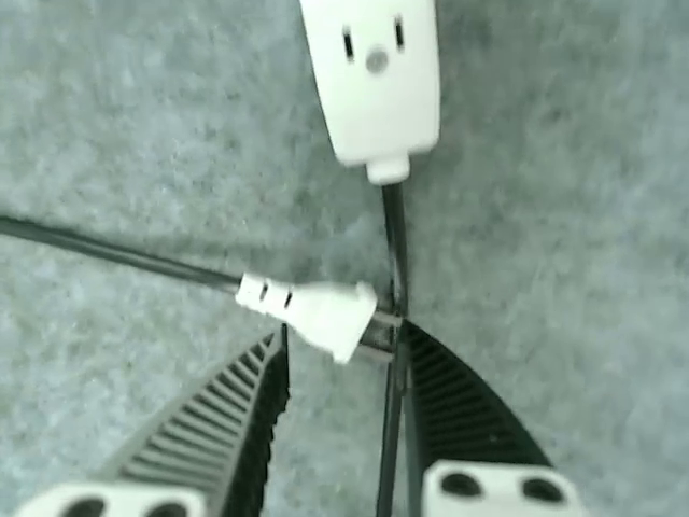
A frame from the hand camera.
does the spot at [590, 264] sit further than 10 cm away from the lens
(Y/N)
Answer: Y
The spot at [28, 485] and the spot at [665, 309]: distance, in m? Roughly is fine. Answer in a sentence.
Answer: Taking depth into account, the spot at [28, 485] and the spot at [665, 309] are 0.24 m apart.
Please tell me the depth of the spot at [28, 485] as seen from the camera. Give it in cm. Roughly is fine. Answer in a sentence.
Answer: Seen from the camera, the spot at [28, 485] lies at a depth of 19 cm.
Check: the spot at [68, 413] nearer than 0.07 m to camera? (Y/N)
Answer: N
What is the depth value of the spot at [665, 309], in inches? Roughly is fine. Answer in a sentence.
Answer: The z-distance from the camera to the spot at [665, 309] is 6 in.
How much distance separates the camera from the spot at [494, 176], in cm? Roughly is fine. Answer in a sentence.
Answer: The range from the camera to the spot at [494, 176] is 14 cm.
